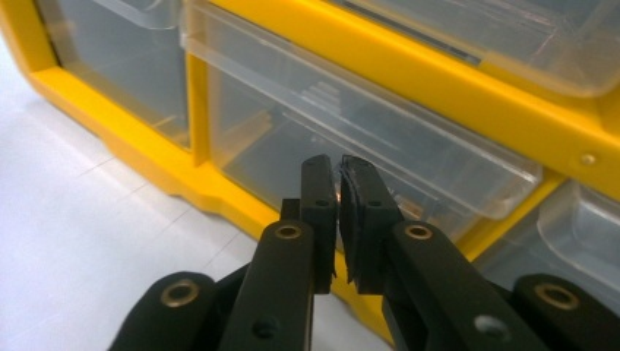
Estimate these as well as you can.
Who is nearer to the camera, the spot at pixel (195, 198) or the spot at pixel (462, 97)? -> the spot at pixel (462, 97)
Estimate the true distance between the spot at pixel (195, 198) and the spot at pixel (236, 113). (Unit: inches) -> ~2 inches
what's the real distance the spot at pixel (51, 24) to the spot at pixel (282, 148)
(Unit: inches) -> ~6 inches
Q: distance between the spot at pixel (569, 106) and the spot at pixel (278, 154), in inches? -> ~4 inches
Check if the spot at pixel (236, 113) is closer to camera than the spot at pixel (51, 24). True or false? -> true
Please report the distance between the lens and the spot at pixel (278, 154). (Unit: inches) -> ~5 inches
